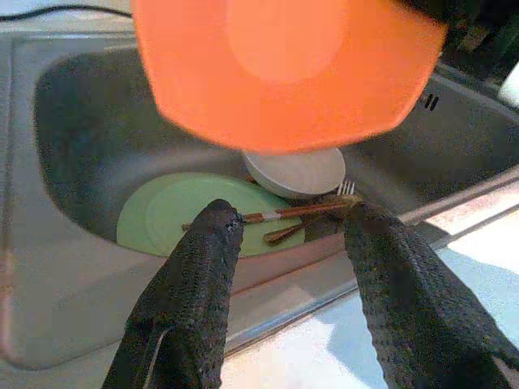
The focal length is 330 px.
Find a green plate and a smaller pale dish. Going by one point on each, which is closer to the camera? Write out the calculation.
Green plate: pixel (174, 215), depth ≈ 39.8 cm
Smaller pale dish: pixel (297, 172), depth ≈ 46.5 cm
Depths: 39.8 < 46.5
Closer to the camera: green plate
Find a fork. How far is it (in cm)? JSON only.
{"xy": [300, 215], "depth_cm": 42.0}
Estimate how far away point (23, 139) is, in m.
0.217
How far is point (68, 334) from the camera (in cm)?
12.5
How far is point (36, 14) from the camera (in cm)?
39.0
